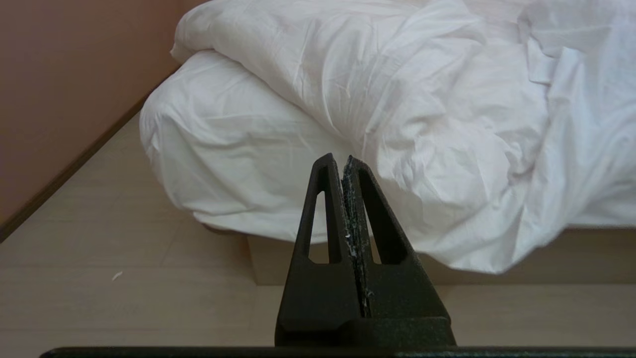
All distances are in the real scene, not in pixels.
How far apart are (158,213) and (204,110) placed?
0.714 meters

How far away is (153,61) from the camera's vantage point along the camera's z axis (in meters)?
2.004

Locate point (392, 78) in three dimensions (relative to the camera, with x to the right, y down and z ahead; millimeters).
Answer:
(101, -138, 439)

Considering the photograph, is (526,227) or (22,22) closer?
(526,227)

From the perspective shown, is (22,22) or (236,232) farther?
(22,22)

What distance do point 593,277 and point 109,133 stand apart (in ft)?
6.558

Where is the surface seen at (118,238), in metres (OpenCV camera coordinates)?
(-0.664, 0.195, 1.057)

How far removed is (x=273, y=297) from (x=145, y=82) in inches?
64.83

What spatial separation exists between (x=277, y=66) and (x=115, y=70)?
4.903ft

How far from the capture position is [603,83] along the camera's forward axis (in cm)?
50.1

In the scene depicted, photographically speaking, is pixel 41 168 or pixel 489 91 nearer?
pixel 489 91

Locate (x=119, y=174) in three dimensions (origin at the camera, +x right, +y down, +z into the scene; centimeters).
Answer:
(-83.9, -2.0, 134.6)

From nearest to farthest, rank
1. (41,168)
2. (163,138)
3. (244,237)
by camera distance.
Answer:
1. (163,138)
2. (244,237)
3. (41,168)

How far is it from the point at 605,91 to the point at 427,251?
1.230ft

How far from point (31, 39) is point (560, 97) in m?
1.628

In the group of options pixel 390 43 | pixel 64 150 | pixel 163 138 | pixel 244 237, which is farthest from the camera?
pixel 64 150

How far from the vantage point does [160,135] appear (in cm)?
60.2

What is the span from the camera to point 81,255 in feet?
3.284

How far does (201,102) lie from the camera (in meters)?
0.599

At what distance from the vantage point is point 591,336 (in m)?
0.788

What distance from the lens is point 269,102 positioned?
0.584 meters

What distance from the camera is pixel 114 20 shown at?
1.620 meters

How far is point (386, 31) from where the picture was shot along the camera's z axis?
19.05 inches
